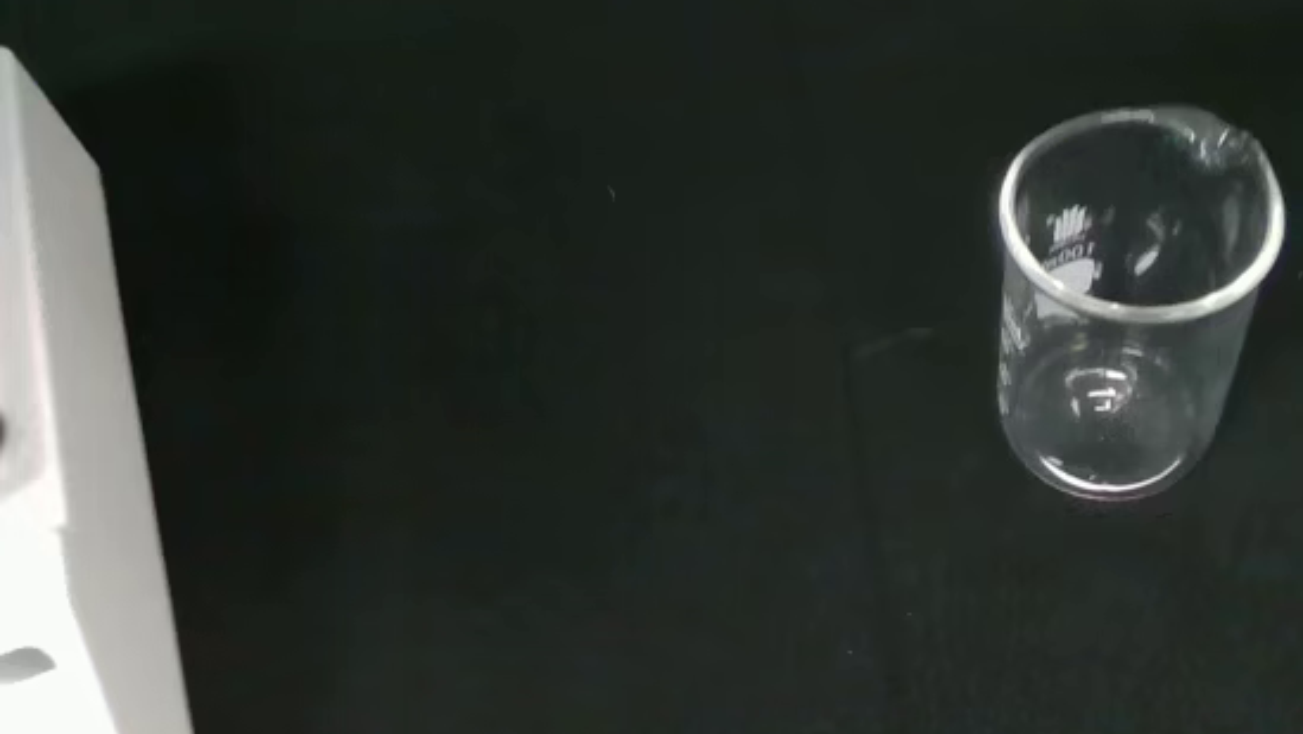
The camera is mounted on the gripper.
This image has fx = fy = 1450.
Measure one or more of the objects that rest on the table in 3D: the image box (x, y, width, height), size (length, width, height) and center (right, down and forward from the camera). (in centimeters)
1. clear glass beaker: [997, 107, 287, 394]; [5.7, 5.2, 7.4]; [10.2, -1.3, 30.9] cm

